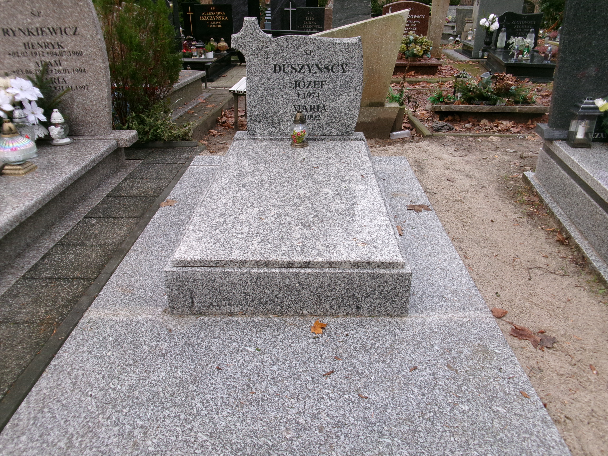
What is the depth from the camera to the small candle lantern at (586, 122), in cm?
279.0
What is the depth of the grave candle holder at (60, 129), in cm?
326.0
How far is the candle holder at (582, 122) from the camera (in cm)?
279.0
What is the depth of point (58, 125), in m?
3.188
